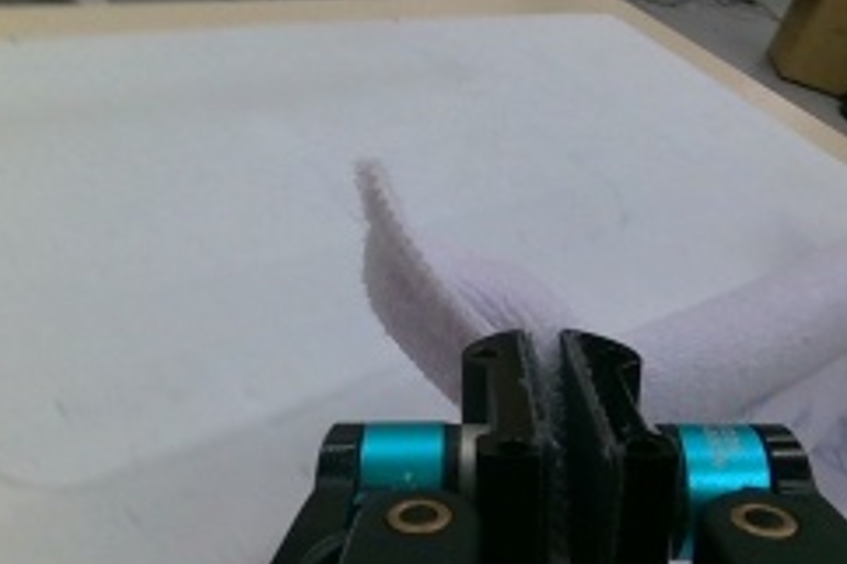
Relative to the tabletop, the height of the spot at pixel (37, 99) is 0.0 cm.
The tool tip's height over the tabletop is 8.9 cm.
